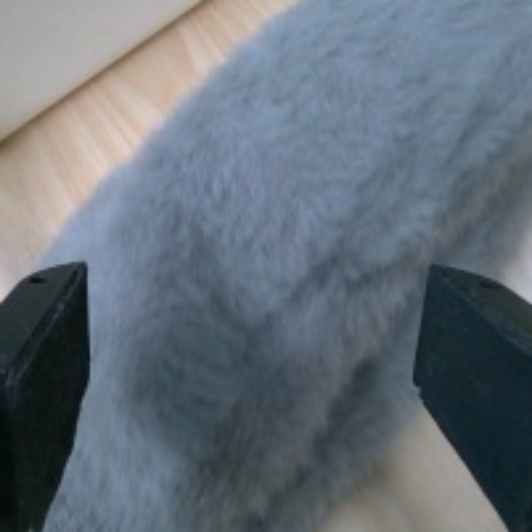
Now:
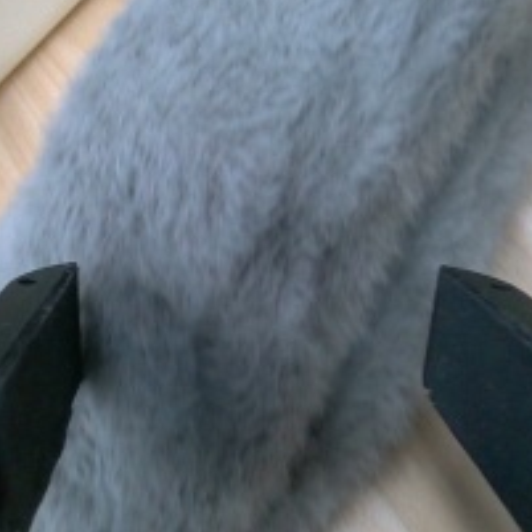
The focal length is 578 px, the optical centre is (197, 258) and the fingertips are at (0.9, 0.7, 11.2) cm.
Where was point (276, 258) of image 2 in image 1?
[321, 285]
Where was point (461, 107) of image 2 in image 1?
[482, 197]
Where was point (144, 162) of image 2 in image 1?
[238, 188]
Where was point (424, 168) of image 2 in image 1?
[444, 238]
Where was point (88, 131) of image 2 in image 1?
[192, 149]
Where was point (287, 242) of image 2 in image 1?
[334, 274]
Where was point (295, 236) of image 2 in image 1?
[342, 270]
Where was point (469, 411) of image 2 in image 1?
[458, 408]
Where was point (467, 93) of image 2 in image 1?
[488, 188]
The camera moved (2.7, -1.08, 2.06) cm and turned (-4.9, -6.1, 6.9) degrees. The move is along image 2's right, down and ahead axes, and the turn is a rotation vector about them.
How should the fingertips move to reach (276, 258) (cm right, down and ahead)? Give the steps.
In image 1: (321, 285)
Lens distortion: small
Corrected for the turn = (321, 285) rotated by (4.9, 6.1, -6.9) degrees = (387, 216)
Shift in x = 387 − 276 = 111 px
Pixels from centre = 387 − 197 = 190 px
Depth = (focal length × move right − pixels from centre × move ahead) ÷ shift = (578 × 2.7 − 190 × 2.06) ÷ 111 = (1560.6 − 391.4) ÷ 111 = 1169.2 ÷ 111 = 10.5 cm
Right of the camera = (x − centre x) × depth ÷ focal length = (276 − 197) × 10.5 ÷ 578 = 1.4 cm
Down from the camera = (y − centre y) × depth ÷ focal length = (258 − 258) × 10.5 ÷ 578 = 0.0 cm
From the fingertips = (right, down, depth) − fingertips = (1.4, 0.0, 10.5) − (0.9, 0.7, 11.2) = (0.5, -0.7, -0.7) cm
Would the fingertips close on that exact spot? yes
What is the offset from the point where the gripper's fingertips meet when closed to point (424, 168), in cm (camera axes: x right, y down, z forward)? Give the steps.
In image 1: (444, 238)
Lens distortion: small
Corrected for the turn = (444, 238) rotated by (4.9, 6.1, -6.9) degrees = (515, 151)
Shift in x = 515 − 424 = 91 px
Pixels from centre = 515 − 197 = 318 px
Depth = (focal length × move right − pixels from centre × move ahead) ÷ shift = (578 × 2.7 − 318 × 2.06) ÷ 91 = (1560.6 − 655.08) ÷ 91 = 905.52 ÷ 91 = 10.0 cm
Right of the camera = (x − centre x) × depth ÷ focal length = (424 − 197) × 10.0 ÷ 578 = 3.9 cm
Down from the camera = (y − centre y) × depth ÷ focal length = (168 − 258) × 10.0 ÷ 578 = -1.6 cm
From the fingertips = (right, down, depth) − fingertips = (3.9, -1.6, 10.0) − (0.9, 0.7, 11.2) = (3.0, -2.3, -1.2) cm
Would the fingertips close on that exact spot? no
